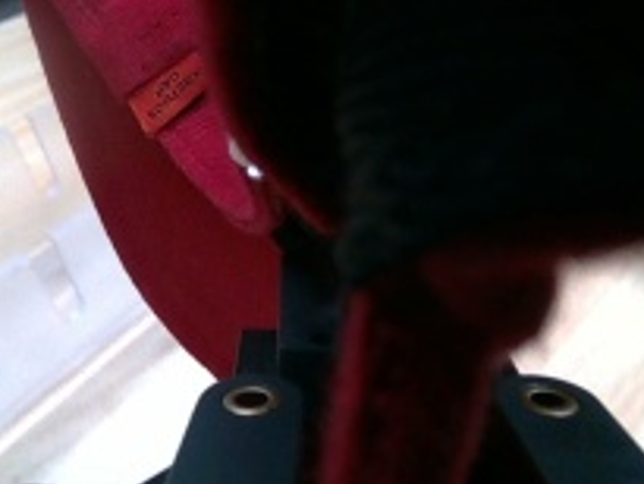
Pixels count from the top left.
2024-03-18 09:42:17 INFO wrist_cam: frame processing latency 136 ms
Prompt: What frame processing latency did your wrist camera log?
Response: 136 ms

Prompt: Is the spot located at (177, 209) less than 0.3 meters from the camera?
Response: yes

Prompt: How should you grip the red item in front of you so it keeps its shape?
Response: Gently, without crushing it

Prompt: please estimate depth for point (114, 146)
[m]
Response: Close to 0.158 meters.

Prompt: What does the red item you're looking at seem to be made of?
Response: Fabric

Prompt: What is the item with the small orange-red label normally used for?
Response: Wearing on the head

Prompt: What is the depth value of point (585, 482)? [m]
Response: It's roughly 0.063 meters from the lens.

